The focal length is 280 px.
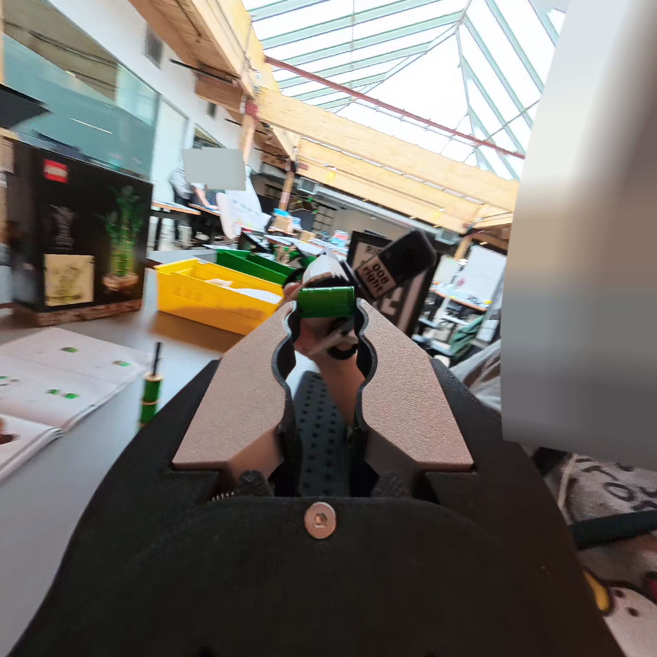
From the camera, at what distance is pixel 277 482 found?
30.0cm

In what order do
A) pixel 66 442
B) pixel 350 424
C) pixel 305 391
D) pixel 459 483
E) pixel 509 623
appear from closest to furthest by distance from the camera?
pixel 509 623 < pixel 459 483 < pixel 66 442 < pixel 350 424 < pixel 305 391

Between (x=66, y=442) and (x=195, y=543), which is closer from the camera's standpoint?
(x=195, y=543)

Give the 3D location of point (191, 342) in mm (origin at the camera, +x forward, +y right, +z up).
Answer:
(549, -274, -28)

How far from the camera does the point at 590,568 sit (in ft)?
0.581

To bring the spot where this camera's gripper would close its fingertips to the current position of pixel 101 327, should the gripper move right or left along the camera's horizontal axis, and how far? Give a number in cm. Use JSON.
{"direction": "left", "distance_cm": 41.1}

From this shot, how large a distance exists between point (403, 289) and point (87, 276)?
649 mm

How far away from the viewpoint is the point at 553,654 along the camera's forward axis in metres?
0.037

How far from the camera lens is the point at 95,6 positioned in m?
3.696

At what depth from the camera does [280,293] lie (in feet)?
2.690

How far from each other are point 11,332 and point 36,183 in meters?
0.218

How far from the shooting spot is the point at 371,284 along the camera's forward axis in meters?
0.312

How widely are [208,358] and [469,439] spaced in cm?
52.2

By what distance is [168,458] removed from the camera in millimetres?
65

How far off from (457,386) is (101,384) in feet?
1.491

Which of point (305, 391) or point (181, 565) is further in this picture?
point (305, 391)

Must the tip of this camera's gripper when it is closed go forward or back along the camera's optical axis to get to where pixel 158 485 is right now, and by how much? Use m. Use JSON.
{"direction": "back", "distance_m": 0.094}

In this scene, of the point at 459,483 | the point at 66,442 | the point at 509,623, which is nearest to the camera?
the point at 509,623

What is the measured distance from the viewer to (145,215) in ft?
1.770

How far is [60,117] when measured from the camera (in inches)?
148.11

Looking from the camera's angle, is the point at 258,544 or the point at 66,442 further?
the point at 66,442

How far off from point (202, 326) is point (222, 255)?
1.274 ft

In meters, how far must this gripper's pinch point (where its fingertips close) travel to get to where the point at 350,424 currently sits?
0.322

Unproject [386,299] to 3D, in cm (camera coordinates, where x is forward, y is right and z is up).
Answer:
(73.2, 15.3, 7.6)

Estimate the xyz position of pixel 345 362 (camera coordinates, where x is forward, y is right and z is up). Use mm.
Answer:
(375, 23, -47)

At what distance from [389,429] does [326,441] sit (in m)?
0.341

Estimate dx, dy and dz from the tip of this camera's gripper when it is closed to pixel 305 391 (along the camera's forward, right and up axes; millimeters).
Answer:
(331, -40, -126)
